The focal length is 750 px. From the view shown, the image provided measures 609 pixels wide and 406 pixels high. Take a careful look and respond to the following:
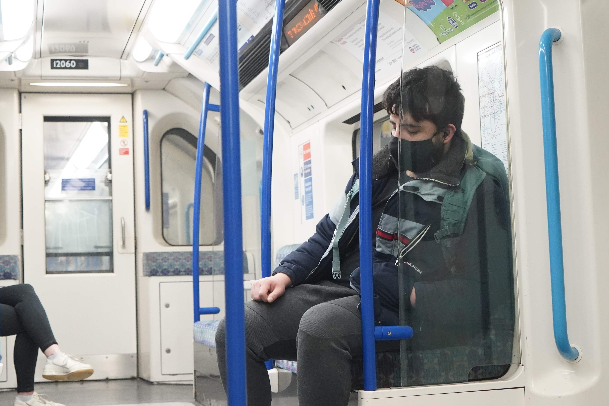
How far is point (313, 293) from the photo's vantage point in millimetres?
2510

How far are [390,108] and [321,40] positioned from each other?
1.75m

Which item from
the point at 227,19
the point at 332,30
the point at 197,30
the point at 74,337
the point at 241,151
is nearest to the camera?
the point at 227,19

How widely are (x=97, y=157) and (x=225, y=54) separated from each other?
4.96 metres

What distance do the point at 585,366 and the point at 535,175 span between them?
578mm

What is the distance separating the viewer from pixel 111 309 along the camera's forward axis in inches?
238

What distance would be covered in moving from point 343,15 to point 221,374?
79.3 inches

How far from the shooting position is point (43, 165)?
239 inches

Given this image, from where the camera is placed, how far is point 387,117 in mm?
4246

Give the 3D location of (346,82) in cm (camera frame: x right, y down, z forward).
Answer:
(24, -68, 432)

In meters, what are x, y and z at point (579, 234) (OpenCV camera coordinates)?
(0.80, 0.09, 2.25)

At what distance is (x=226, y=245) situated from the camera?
1523mm

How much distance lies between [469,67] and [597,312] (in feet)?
2.75

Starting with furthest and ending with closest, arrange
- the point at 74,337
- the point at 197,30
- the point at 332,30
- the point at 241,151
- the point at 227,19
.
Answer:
the point at 74,337
the point at 197,30
the point at 332,30
the point at 241,151
the point at 227,19

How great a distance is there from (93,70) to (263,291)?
4.00 m

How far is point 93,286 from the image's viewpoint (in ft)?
19.8

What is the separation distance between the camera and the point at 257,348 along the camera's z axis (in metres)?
2.46

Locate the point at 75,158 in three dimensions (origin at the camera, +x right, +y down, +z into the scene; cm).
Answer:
(-190, -37, 620)

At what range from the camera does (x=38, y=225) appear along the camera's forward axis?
5.95m

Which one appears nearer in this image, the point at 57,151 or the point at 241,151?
the point at 241,151

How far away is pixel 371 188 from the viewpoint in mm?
2438

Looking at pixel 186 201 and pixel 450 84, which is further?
pixel 186 201

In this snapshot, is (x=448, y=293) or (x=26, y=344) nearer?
(x=448, y=293)
